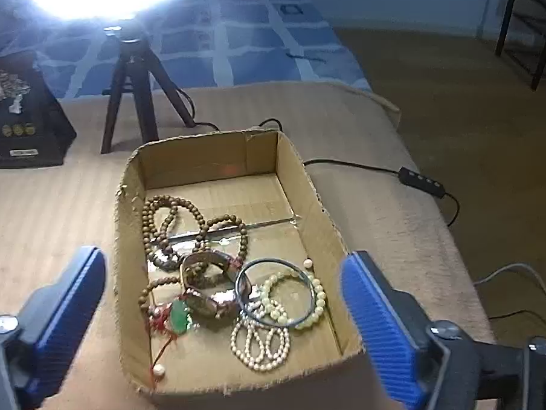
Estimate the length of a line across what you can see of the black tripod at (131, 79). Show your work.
Real size ≈ 12.5 cm
Endpoints: (120, 34), (148, 141)
Size in pixels = sqrt((148 - 120)^2 + (141 - 34)^2) = 111 px
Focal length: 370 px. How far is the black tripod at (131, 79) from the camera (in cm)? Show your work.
Distance = focal length * real size / size in pixels = 370 * 12.5 / 111 = 41.7 cm
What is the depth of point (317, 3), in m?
1.62
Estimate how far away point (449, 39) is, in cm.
160.5
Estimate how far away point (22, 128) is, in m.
0.45
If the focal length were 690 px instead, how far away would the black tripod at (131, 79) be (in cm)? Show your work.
Distance = focal length * real size / size in pixels = 690 * 12.5 / 111 = 77.7 cm
